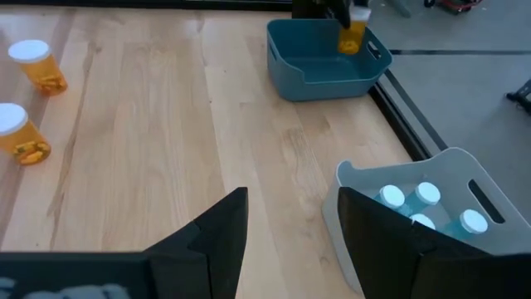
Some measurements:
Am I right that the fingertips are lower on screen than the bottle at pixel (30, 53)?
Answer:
Yes.
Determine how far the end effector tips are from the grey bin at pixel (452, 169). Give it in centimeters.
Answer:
That's about 34.2 cm.
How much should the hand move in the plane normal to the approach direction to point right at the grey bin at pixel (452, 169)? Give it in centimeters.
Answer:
Move 23.8 cm to the right and 9.2 cm down.
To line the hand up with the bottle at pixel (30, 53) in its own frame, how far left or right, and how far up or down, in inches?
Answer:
In the tool frame, pointing the fingers straight at the bottle at pixel (30, 53) calls for a shift of 12.8 in to the left and 2.1 in up.
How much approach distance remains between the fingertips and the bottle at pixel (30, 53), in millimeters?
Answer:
Estimated 279 mm.
